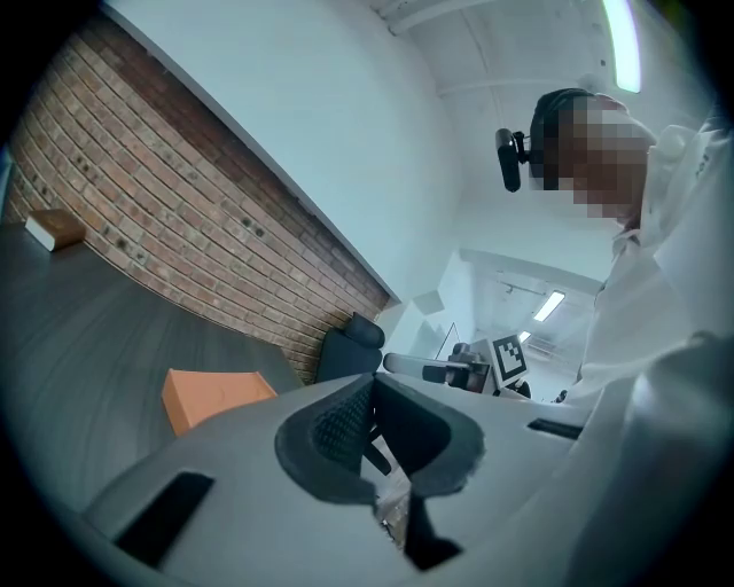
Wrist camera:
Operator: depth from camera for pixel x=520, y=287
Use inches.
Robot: 100.3 in.
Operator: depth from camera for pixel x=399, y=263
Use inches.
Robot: 46.8 in.
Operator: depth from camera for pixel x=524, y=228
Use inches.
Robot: 45.5 in.
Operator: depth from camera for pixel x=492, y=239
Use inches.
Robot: 51.0 in.
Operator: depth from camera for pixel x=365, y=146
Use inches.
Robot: 28.4 in.
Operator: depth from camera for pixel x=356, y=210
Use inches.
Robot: 32.0 in.
